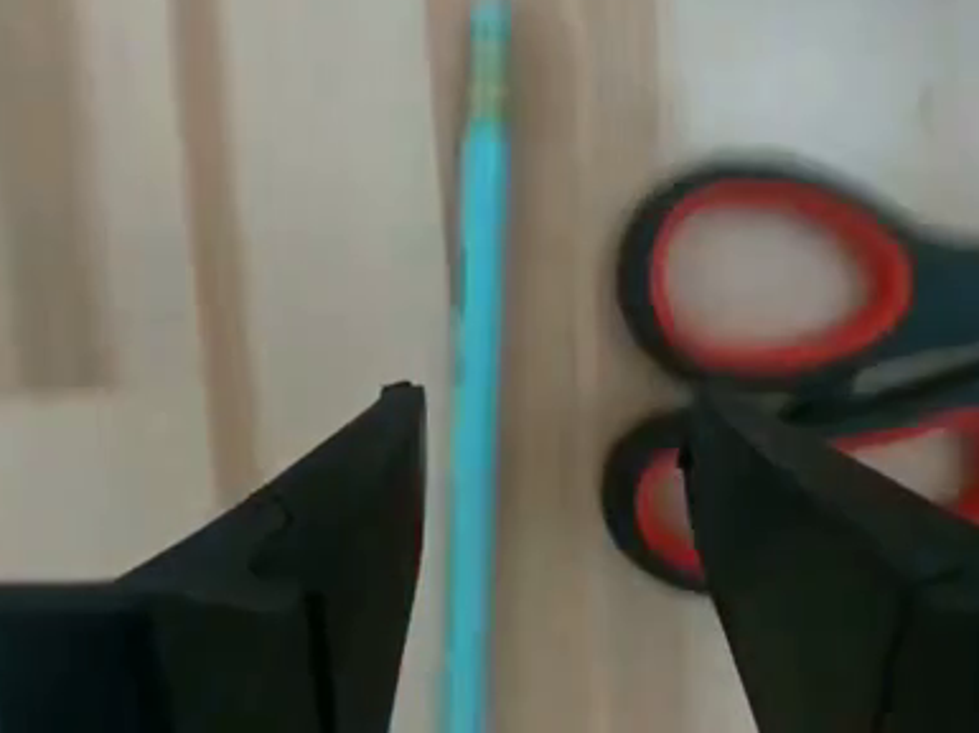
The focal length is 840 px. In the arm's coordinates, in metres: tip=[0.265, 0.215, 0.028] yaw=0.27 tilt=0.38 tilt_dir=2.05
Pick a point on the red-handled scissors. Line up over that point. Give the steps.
Red-handled scissors: pixel (792, 337)
Going straight down, the gripper lands at: (555, 392)
Error right in the picture ~ 0.041 m
Error up in the picture ~ 0.009 m
Picture right, in the arm's axes = (cos(yaw), sin(yaw)) = (cos(0.27), sin(0.27)) = (0.964, 0.267)
Picture up, in the arm's axes = (-sin(yaw), cos(yaw)) = (-0.267, 0.964)
Move = error right * picture right + error up * picture up = 0.041 * (0.964, 0.267) + 0.009 * (-0.267, 0.964) = (0.037, 0.020) m
Target = tip + move = (0.265, 0.215) + (0.037, 0.020) = (0.302, 0.235) m
Distance to move = sqrt(0.037**2 + 0.020**2) = 0.042 m
Lined up already (within 0.02 m)? 0.042 >= 0.02, so no
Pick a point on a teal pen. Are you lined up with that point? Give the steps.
Teal pen: pixel (476, 327)
Going straight down, the gripper lands at: (555, 392)
Error right in the picture ~ -0.013 m
Error up in the picture ~ 0.011 m
Picture right, in the arm's axes = (cos(yaw), sin(yaw)) = (cos(0.27), sin(0.27)) = (0.964, 0.267)
Picture up, in the arm's axes = (-sin(yaw), cos(yaw)) = (-0.267, 0.964)
Move = error right * picture right + error up * picture up = -0.013 * (0.964, 0.267) + 0.011 * (-0.267, 0.964) = (-0.015, 0.007) m
Target = tip + move = (0.265, 0.215) + (-0.015, 0.007) = (0.250, 0.222) m
Distance to move = sqrt((-0.015)**2 + 0.007**2) = 0.017 m
Lined up (within 0.02 m)? 0.017 < 0.02, so yes
